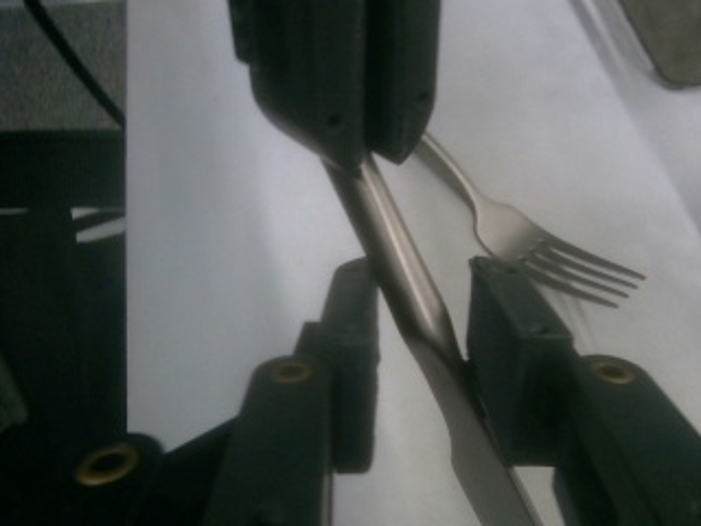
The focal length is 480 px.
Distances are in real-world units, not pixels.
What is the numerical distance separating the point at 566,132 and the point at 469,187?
5.7cm

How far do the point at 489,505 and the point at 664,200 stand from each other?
171 millimetres

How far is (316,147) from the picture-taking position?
7.8cm

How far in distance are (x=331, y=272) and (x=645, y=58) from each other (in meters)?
0.195

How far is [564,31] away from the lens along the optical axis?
231 mm

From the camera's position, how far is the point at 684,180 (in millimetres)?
198

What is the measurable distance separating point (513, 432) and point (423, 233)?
115mm

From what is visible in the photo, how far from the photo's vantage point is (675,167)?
0.201 meters

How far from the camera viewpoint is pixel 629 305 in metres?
0.174

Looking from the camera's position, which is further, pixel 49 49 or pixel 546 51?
pixel 49 49

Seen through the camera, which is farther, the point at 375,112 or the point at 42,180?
the point at 42,180

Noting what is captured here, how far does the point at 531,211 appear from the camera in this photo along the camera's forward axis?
7.42 inches

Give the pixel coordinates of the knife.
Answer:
(401, 264)

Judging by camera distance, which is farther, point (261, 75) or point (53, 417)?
point (53, 417)

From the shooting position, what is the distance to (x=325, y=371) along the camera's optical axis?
7.1 centimetres

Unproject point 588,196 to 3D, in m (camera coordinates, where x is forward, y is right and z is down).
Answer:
(0.193, 0.100, -0.028)

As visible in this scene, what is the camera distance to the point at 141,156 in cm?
18.9

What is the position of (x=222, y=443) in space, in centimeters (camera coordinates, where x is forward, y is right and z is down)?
(6.6, -1.7, 2.5)
